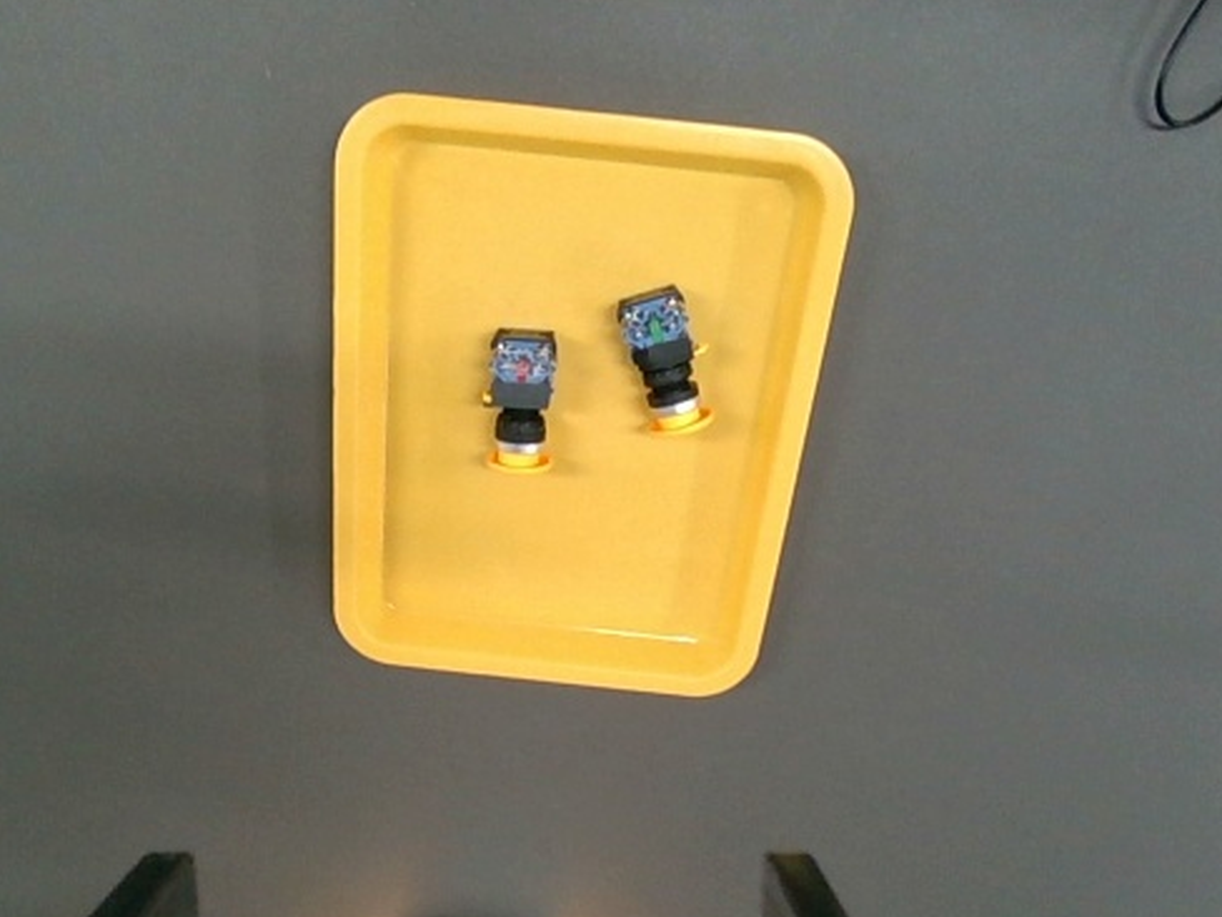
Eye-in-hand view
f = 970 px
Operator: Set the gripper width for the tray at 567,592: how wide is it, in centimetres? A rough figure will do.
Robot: ~27 centimetres
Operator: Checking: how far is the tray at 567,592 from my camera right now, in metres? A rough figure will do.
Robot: ~0.62 metres
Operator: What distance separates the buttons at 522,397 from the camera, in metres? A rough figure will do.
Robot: ~0.54 metres
